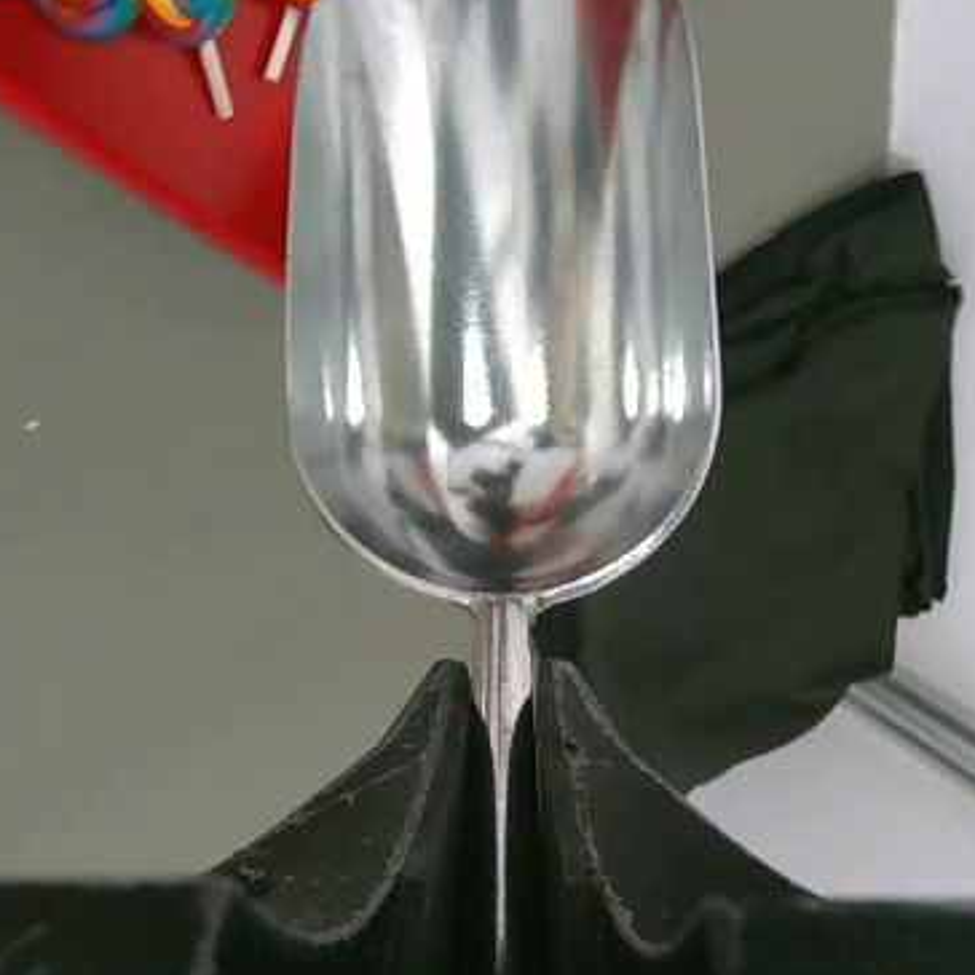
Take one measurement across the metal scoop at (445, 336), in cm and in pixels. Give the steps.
Real span ≈ 5.5 cm
Edge pixels: (287, 336), (716, 336)
Span in pixels = 716 - 287 = 429 px
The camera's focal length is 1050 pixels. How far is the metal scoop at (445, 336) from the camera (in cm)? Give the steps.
Depth = focal length · real span / span in pixels = 1050 · 5.5 / 429 = 13.5 cm
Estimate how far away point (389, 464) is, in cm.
12.8
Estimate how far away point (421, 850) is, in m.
0.082
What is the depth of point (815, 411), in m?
0.448
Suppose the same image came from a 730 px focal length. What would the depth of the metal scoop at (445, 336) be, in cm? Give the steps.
Depth = focal length · real span / span in pixels = 730 · 5.5 / 429 = 9.4 cm
